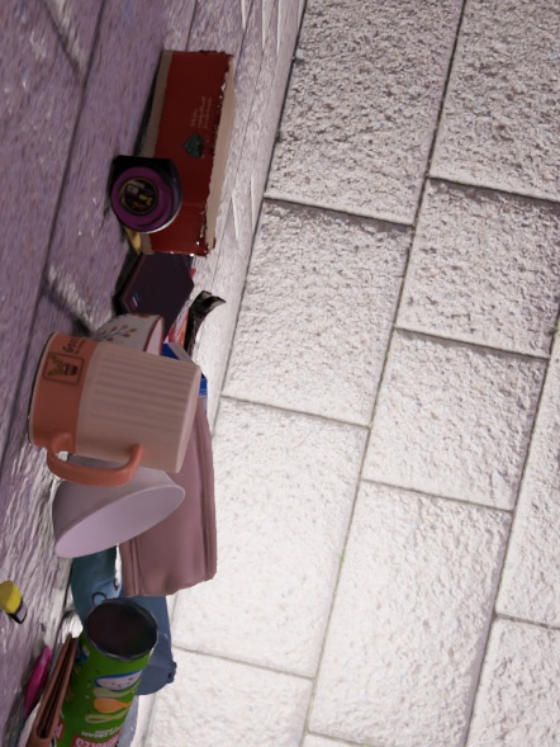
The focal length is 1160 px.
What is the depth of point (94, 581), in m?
1.13
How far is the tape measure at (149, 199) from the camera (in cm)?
90.8
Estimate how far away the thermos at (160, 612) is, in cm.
123.3
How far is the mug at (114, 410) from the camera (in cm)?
80.9
